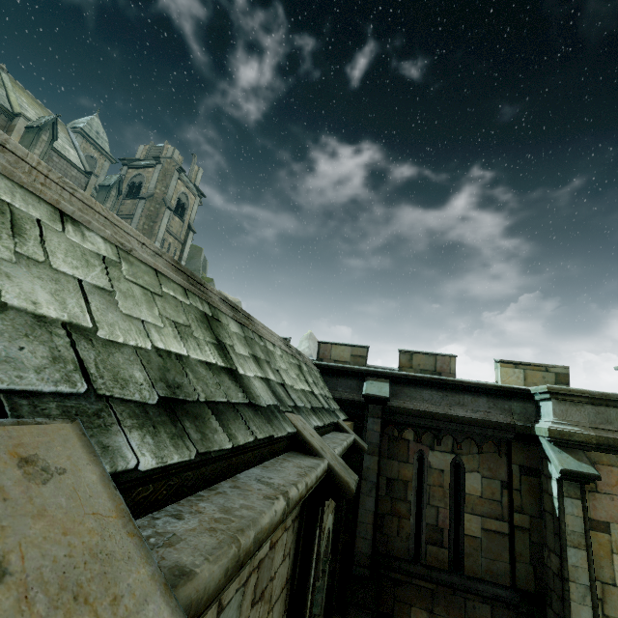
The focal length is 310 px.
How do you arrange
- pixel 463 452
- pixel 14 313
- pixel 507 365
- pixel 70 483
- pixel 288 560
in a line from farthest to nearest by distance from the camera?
pixel 507 365
pixel 463 452
pixel 288 560
pixel 14 313
pixel 70 483

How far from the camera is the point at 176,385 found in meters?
1.95

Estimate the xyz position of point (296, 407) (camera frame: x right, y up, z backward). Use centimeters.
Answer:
(-18, -144, -451)

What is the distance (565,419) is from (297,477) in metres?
8.30

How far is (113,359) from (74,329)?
0.23 metres

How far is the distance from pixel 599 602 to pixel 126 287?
10.6 metres

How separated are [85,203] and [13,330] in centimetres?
147

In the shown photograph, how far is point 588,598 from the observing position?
6422mm

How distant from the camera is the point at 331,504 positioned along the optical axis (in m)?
5.97

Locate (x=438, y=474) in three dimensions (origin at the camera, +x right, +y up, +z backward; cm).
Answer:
(364, -464, -866)

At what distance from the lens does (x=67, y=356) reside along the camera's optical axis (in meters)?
1.33

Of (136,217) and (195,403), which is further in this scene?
(136,217)

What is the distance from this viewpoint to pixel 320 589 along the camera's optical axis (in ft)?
19.1

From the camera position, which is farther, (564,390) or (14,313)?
(564,390)

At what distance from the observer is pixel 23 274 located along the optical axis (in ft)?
4.63

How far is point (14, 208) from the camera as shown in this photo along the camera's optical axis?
5.20 feet

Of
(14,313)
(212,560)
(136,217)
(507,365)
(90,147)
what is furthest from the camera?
(90,147)

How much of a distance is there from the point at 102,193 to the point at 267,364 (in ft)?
98.4

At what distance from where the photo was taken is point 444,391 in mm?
9164

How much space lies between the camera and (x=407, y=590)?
7969 mm

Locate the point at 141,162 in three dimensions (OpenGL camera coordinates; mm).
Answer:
(-17536, 15313, -32344)

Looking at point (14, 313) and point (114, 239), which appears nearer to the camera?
point (14, 313)

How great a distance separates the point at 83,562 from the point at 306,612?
3.49m
